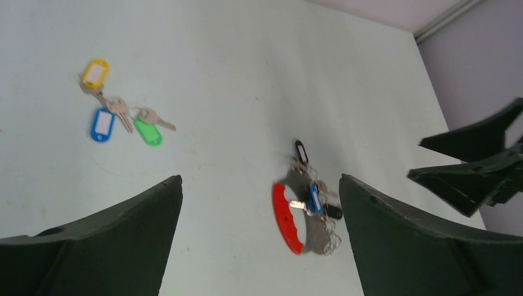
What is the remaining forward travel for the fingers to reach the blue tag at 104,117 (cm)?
17.7 centimetres.
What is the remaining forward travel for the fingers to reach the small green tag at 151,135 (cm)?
17.3 centimetres.
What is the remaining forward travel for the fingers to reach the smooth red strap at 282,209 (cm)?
12.0 centimetres.
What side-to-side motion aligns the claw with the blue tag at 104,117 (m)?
Left by 0.210 metres.
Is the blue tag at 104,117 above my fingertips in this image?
Yes.
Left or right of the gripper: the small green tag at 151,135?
Left.
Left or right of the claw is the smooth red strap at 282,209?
Right.
